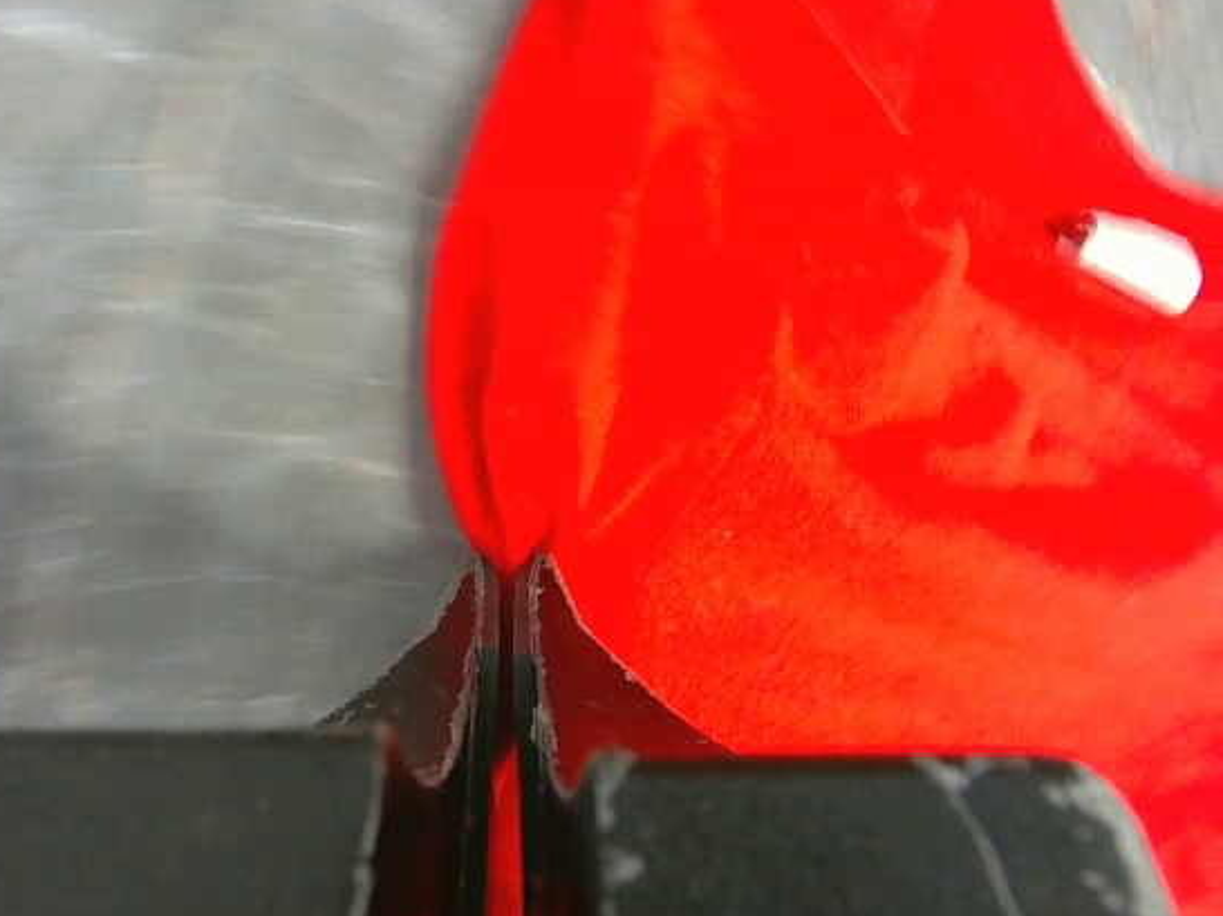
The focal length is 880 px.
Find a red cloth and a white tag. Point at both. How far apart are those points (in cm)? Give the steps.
Red cloth: pixel (872, 480), depth: about 16.7 cm
White tag: pixel (1136, 256), depth: about 18.1 cm
Offset in the image plane: about 7.7 cm
Depth offset = 18.1 - 16.7 = 1.4 cm
Total distance = sqrt(offset in the image plane^2 + depth offset^2) = sqrt(7.7^2 + 1.4^2) = 7.8 cm
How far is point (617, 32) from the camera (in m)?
0.148
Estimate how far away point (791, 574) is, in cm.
16.4
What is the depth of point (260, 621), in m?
0.144
